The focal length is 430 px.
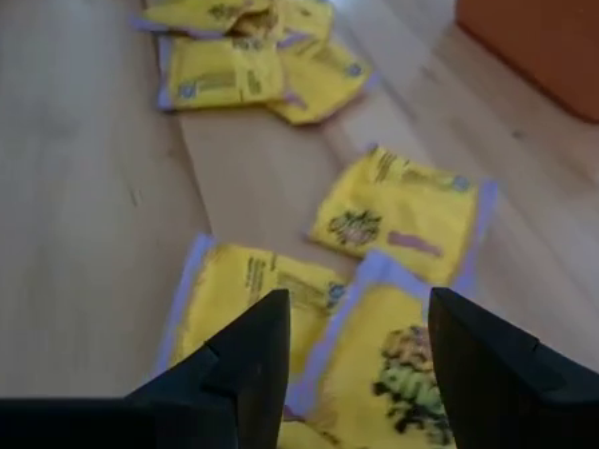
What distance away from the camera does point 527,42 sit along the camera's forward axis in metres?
0.32

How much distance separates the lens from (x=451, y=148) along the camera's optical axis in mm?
263

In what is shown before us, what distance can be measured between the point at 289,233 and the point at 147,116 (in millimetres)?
112

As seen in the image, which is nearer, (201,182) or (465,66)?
(201,182)

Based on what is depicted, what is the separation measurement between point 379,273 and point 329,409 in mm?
60

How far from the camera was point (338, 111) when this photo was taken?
274mm

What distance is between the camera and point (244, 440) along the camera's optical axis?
0.213 feet

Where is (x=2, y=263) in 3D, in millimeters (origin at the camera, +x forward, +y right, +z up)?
(176, -120, -16)

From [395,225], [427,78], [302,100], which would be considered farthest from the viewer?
[427,78]

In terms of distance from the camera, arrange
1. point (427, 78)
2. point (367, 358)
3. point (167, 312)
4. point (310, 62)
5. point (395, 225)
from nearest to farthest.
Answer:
point (367, 358) < point (167, 312) < point (395, 225) < point (310, 62) < point (427, 78)

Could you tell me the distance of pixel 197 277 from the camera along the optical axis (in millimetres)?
171

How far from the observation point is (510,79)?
1.087 feet

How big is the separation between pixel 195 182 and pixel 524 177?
19.0cm

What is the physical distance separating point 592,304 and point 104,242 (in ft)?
0.74

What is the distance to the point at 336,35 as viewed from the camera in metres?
0.34

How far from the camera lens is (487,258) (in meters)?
0.21

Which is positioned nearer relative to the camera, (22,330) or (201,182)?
(22,330)

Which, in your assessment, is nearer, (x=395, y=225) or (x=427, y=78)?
(x=395, y=225)

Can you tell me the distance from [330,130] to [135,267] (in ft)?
0.45

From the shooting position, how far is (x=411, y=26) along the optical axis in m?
0.37

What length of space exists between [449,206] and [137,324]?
15.0 centimetres

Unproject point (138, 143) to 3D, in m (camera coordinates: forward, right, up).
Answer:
(0.232, -0.085, 0.043)

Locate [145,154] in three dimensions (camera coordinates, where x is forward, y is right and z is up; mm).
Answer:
(227, -80, 36)
